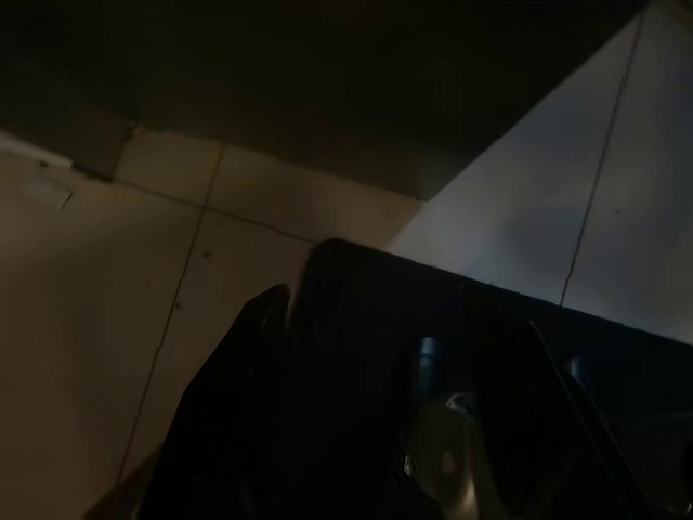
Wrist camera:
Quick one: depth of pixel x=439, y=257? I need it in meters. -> About 0.67 m from the camera.
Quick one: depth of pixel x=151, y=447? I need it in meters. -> About 0.64 m from the camera.
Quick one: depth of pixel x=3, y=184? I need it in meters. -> About 0.66 m from the camera.
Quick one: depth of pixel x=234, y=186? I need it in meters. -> About 0.67 m from the camera.
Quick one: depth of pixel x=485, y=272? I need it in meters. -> About 0.67 m from the camera.
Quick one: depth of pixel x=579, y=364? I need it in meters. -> About 0.66 m from the camera.
